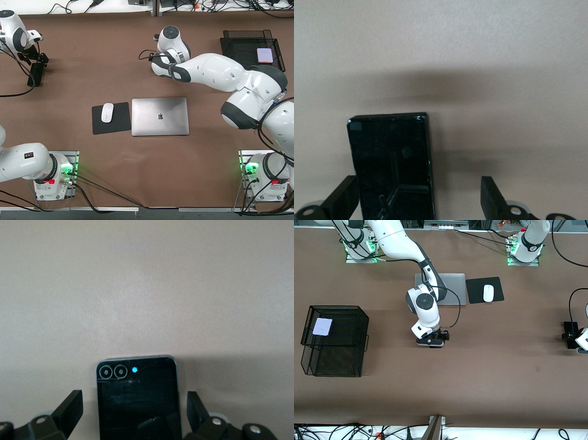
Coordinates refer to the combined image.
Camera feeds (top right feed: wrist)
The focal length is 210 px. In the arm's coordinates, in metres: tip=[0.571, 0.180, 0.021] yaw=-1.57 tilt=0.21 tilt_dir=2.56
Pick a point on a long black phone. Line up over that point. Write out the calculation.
Long black phone: pixel (393, 172)
Where the gripper would land: (423, 168)
Offset right in the picture ≈ -0.027 m
Offset up in the picture ≈ -0.005 m
Picture right, in the arm's axes = (cos(yaw), sin(yaw)) = (cos(-1.57), sin(-1.57)) = (0.001, -1.000)
Picture up, in the arm's axes = (-sin(yaw), cos(yaw)) = (1.000, 0.001)
Move = offset right × picture right + offset up × picture up = -0.027 × (0.001, -1.000) + (-0.005) × (1.000, 0.001) = (-0.005, 0.027) m
New position = tip + move = (0.571, 0.180) + (-0.005, 0.027) = (0.566, 0.207) m
Length of the move = √((-0.005)² + 0.027²) = 0.027 m
Lined up before the move (within 0.02 m)? 0.027 ≥ 0.02, so no
